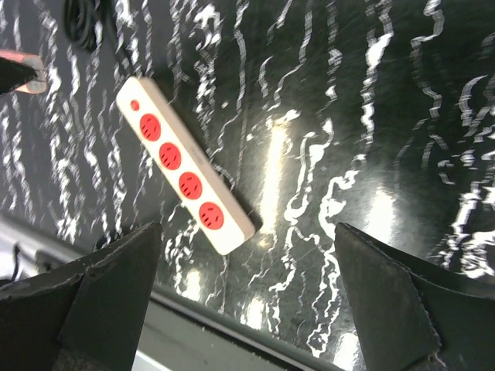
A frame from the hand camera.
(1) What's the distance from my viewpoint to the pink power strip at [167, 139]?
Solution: 36.9 centimetres.
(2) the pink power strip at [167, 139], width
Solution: 5.6 centimetres.
